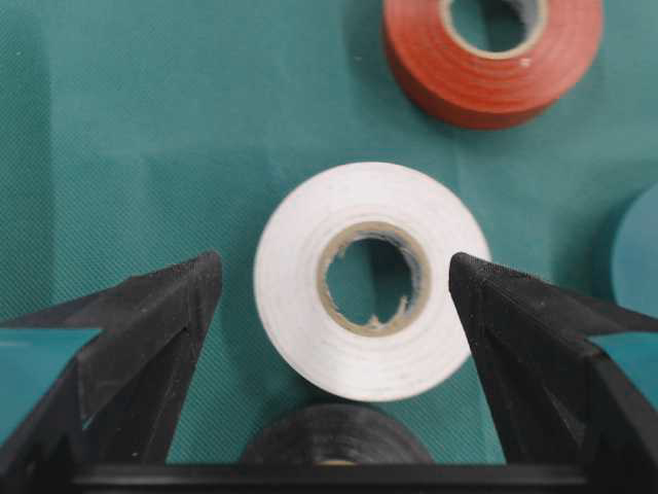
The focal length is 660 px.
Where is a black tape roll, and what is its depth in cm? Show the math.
Position in the image: (335, 437)
Edge pixels: (256, 434), (412, 434)
Size in the image = 412 - 256 = 156 px
Physical size ≈ 4.8 cm
Distance = focal length × physical size / size in the image = 660 × 4.8 / 156 = 20.3 cm
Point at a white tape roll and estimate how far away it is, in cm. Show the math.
Position in the image: (309, 308)
Edge pixels: (342, 396), (392, 164)
Size in the image = √((392 - 342)² + (396 - 164)²) = 237 px
Physical size ≈ 7.6 cm
Distance = focal length × physical size / size in the image = 660 × 7.6 / 237 = 21.2 cm
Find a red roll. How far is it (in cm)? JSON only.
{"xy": [494, 51], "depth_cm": 23.9}
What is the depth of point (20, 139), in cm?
23.2
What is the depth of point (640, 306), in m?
0.209
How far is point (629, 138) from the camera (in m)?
0.235
